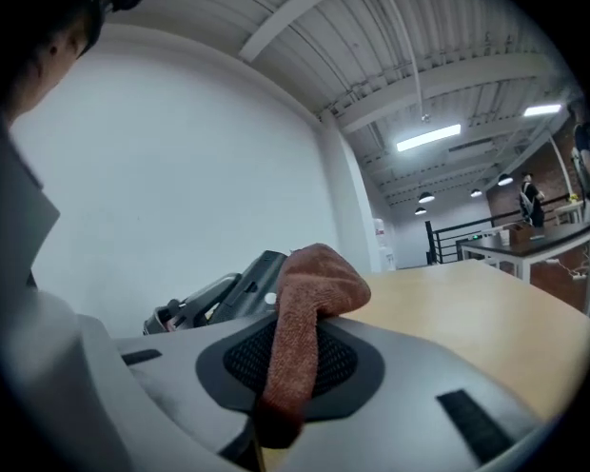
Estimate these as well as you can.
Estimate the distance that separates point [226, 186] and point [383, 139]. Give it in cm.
Best guess: 330.6 cm.
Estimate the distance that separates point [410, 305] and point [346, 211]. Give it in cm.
Best guess: 133.2 cm.
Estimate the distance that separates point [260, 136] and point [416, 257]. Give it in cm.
Best guess: 678.9 cm.
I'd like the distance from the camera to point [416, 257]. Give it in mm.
Its depth is about 4863 mm.
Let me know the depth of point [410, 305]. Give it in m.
Maybe 0.315 m.
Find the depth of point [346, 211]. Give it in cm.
Close to 153.6 cm.
